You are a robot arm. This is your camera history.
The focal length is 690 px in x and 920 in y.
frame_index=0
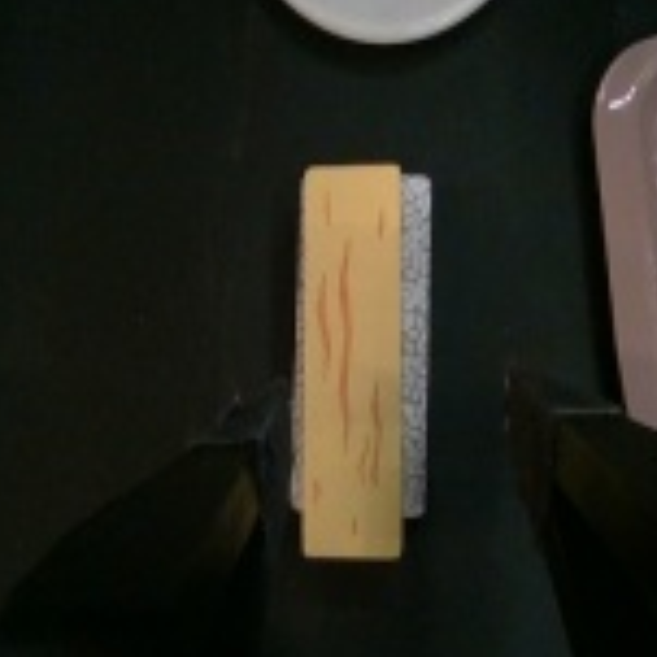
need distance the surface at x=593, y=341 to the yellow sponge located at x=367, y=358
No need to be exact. 69 mm
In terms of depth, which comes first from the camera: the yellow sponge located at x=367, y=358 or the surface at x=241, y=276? the yellow sponge located at x=367, y=358
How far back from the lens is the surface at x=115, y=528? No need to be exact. 92 mm
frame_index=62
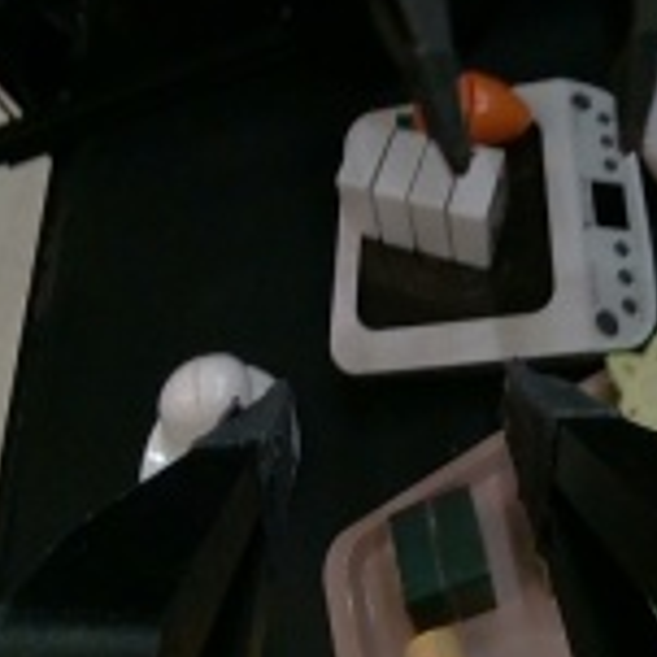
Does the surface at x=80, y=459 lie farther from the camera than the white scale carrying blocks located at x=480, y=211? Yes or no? yes
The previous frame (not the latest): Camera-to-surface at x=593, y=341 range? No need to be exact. 198 mm
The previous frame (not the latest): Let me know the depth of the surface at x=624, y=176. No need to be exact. 193 mm
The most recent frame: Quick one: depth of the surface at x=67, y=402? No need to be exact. 488 mm
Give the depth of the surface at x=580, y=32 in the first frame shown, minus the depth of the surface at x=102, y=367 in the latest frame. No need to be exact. -286 mm
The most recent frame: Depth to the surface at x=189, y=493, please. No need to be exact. 100 mm
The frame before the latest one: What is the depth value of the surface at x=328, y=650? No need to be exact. 204 mm
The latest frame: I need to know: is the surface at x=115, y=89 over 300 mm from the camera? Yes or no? yes
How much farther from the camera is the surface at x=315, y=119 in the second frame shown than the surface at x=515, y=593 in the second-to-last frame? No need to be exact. 343 mm
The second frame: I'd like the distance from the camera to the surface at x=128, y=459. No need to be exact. 452 mm
